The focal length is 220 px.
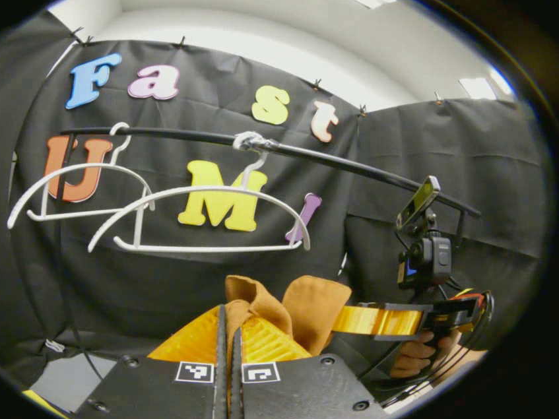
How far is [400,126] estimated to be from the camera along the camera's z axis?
86.4 centimetres

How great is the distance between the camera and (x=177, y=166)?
70.0cm

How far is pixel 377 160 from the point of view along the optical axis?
38.04 inches

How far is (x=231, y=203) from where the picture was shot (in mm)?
815

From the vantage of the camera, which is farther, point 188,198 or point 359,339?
point 359,339

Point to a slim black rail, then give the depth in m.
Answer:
(338,161), 0.276 m

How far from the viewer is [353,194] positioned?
3.432 feet

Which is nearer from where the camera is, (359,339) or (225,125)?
(225,125)

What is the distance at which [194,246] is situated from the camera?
0.771 metres

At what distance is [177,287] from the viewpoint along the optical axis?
74.6 centimetres

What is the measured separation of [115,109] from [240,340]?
0.906m

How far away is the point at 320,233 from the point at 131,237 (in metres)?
0.821

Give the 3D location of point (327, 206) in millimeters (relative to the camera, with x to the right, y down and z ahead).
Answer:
(231, -19, 1017)

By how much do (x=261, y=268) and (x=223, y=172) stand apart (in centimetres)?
48.9

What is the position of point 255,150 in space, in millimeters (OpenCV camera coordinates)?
(-29, -89, 271)

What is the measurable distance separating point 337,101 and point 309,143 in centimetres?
36.1

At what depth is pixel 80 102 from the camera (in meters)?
0.447

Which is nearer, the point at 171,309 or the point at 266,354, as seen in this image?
the point at 266,354
